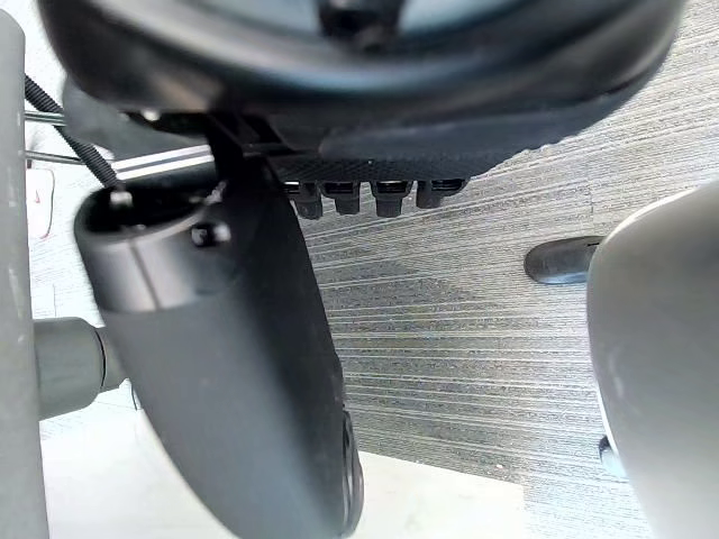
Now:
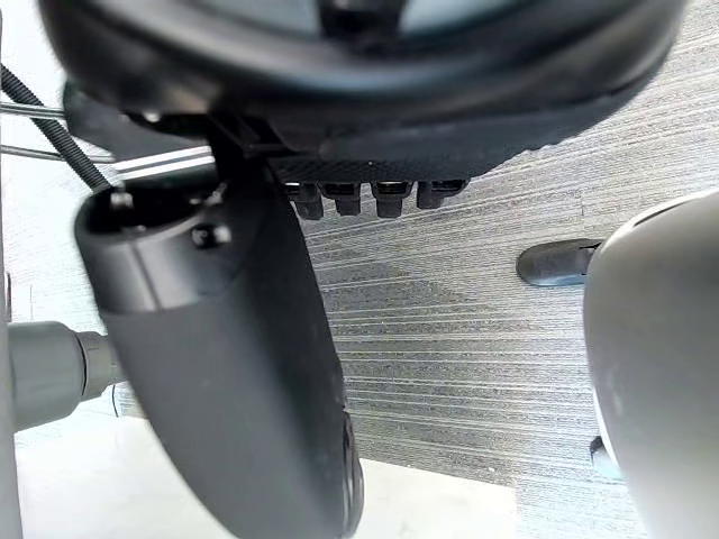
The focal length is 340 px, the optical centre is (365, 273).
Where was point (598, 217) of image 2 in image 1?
[607, 214]
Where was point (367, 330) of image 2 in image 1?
[376, 327]
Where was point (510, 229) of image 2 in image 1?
[518, 227]
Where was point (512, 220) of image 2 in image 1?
[521, 218]
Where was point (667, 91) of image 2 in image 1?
[679, 85]
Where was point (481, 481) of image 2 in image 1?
[489, 477]
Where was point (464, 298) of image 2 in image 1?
[472, 295]
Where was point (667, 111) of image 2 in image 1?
[679, 106]
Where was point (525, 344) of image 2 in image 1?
[533, 341]
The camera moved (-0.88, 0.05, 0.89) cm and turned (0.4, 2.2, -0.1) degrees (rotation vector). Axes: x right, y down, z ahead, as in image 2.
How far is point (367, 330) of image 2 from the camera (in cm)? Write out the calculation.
Same point in image 1: (376, 327)
Lens distortion: small
With the camera's turn undone = (376, 327) rotated by (-0.4, -2.2, 0.1) degrees = (363, 329)
Disparity in x = 363 - 367 = -4 px, too small to triangulate
Depth by eye ~ 69.4 cm
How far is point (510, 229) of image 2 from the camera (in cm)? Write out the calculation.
Same point in image 1: (518, 227)
Lens distortion: small
With the camera's turn undone = (518, 227) rotated by (-0.4, -2.2, 0.1) degrees = (503, 230)
Disparity in x = 503 - 510 = -7 px, too small to triangulate
Depth by eye ~ 57.6 cm
